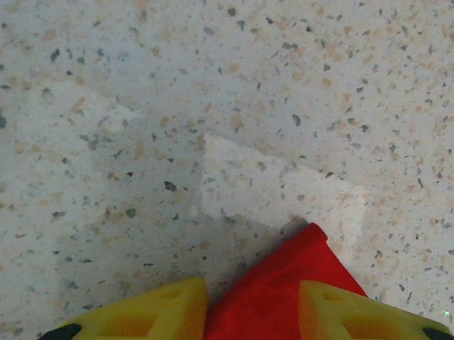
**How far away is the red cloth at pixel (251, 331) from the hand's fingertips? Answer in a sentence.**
The gap between the jaw tips and the red cloth at pixel (251, 331) is about 1.5 cm.

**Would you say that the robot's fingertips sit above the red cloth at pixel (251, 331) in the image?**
Yes.

